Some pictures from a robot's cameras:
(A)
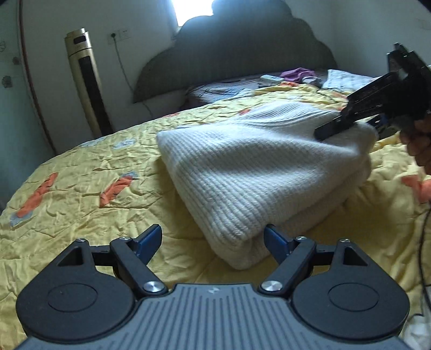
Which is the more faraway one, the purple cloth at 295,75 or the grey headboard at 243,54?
For the purple cloth at 295,75 versus the grey headboard at 243,54, the deeper object is the grey headboard.
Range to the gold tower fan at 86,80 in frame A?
The gold tower fan at 86,80 in frame A lies at roughly 762mm from the camera.
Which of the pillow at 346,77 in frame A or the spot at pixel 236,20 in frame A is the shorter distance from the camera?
Between the pillow at 346,77 in frame A and the spot at pixel 236,20 in frame A, the one more in the foreground is the pillow at 346,77 in frame A.
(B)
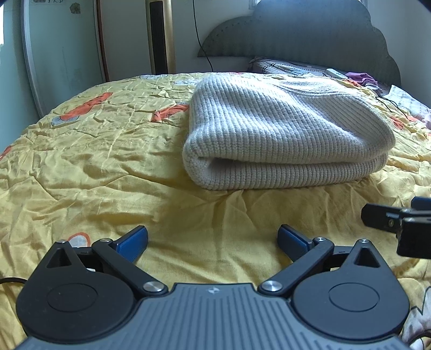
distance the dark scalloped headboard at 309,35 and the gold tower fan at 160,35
The vector from the dark scalloped headboard at 309,35 to the gold tower fan at 160,35 has a length of 1157mm.
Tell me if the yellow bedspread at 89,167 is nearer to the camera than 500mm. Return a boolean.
True
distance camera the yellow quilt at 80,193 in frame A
Seen from the camera, the yellow quilt at 80,193 in frame A lies at a depth of 334mm.
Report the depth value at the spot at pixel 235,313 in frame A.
The spot at pixel 235,313 in frame A has a depth from the camera of 49mm.
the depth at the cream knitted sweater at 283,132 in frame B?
The picture puts the cream knitted sweater at 283,132 in frame B at a depth of 173mm.
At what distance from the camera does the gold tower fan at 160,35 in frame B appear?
The distance from the camera to the gold tower fan at 160,35 in frame B is 811mm.
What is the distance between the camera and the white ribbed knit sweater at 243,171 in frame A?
From where the picture was taken, the white ribbed knit sweater at 243,171 in frame A is about 174mm away.
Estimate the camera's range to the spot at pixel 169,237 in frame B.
The depth at the spot at pixel 169,237 in frame B is 150mm.
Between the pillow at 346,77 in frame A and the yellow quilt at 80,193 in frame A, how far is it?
From the yellow quilt at 80,193 in frame A to the pillow at 346,77 in frame A it is 1362mm.
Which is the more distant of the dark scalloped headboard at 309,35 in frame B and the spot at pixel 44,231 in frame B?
Of the dark scalloped headboard at 309,35 in frame B and the spot at pixel 44,231 in frame B, the one farther from the camera is the dark scalloped headboard at 309,35 in frame B.
